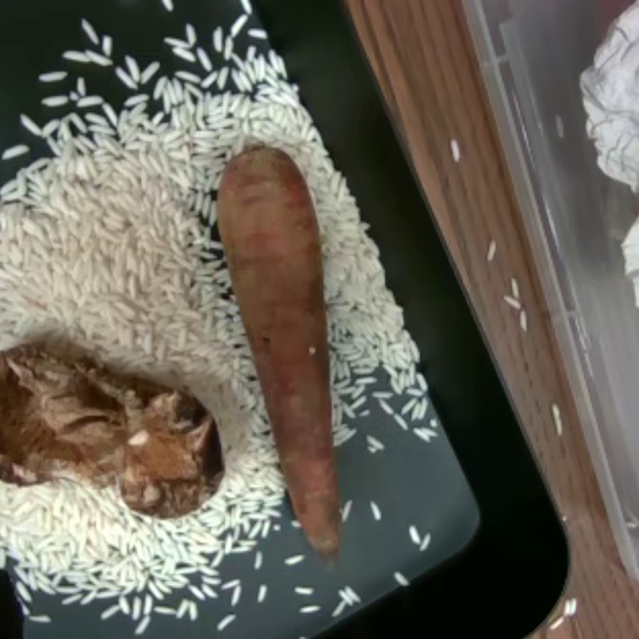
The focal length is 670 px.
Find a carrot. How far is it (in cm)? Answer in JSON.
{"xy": [267, 211], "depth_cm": 17.3}
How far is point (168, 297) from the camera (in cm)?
19.0
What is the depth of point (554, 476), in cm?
23.8
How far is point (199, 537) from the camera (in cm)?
20.8
